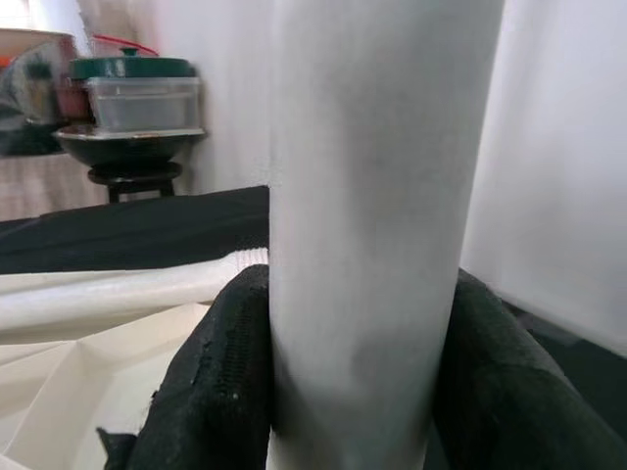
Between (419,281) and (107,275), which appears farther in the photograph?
(107,275)

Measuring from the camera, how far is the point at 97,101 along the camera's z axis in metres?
1.001

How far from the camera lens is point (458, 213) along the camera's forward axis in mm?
60

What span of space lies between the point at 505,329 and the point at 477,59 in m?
0.042

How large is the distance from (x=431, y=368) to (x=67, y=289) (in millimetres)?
407

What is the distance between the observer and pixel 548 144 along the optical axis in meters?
0.438

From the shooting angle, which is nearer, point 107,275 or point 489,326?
point 489,326

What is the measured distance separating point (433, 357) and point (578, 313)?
0.473 meters

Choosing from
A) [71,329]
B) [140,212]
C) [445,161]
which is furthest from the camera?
[140,212]

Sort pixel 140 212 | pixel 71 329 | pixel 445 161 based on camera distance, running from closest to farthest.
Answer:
pixel 445 161 → pixel 71 329 → pixel 140 212

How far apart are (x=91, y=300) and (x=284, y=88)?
0.380m

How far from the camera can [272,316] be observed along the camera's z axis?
68 millimetres

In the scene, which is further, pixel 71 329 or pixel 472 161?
pixel 71 329

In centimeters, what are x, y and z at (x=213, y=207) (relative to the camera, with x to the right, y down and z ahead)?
(-19.7, -5.7, 78.4)

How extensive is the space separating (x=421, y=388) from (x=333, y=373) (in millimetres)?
16

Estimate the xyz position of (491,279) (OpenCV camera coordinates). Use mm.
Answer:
(235, 57, 522)

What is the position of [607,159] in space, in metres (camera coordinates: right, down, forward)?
(0.298, -0.078, 0.396)

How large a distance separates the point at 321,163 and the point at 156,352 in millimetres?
324

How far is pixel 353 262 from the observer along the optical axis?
5.7cm

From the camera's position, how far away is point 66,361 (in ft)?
1.012

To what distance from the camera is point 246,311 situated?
2.74 inches

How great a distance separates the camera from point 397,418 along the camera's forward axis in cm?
6.7

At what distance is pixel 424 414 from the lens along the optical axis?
2.81 inches
